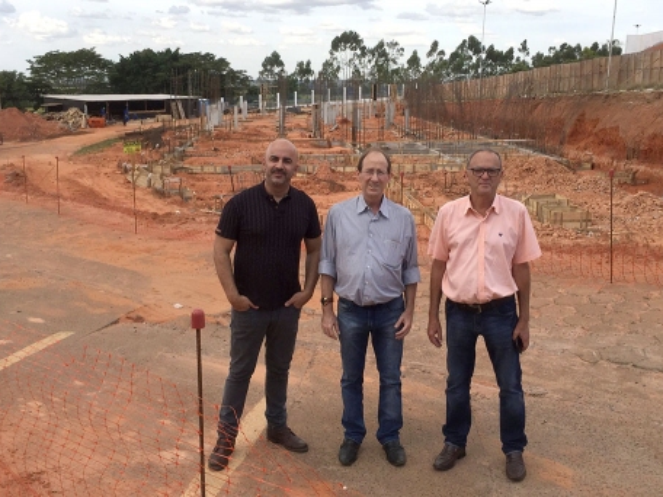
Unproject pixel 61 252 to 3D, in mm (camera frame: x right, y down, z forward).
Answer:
(-3985, 54, 10044)

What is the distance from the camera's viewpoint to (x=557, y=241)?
36.1 feet

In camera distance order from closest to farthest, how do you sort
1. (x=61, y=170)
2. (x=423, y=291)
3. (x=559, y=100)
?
(x=423, y=291) < (x=61, y=170) < (x=559, y=100)

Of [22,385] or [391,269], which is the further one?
[22,385]

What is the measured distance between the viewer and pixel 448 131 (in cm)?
3400

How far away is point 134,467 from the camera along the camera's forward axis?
12.6 ft

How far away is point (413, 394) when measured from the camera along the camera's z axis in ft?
15.9

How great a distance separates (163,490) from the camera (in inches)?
142

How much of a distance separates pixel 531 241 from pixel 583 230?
8.97 meters

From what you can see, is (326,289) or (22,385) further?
(22,385)

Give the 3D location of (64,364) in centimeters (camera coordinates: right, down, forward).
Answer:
(-215, 93, 547)

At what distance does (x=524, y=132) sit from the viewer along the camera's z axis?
28741 mm

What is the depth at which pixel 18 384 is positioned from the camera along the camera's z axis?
16.5 ft

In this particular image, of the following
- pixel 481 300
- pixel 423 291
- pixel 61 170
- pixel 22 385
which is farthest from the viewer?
pixel 61 170

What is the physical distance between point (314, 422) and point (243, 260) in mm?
1350

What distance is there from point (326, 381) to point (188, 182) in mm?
14754

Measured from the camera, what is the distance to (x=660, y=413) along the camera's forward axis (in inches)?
178

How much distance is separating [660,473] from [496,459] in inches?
35.2

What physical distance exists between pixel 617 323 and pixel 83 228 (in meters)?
8.71

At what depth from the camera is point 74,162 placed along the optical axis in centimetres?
2267

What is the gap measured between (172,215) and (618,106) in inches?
672

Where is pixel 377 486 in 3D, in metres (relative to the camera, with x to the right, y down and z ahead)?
(0.25, 1.27, 3.62)

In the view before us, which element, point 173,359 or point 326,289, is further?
point 173,359
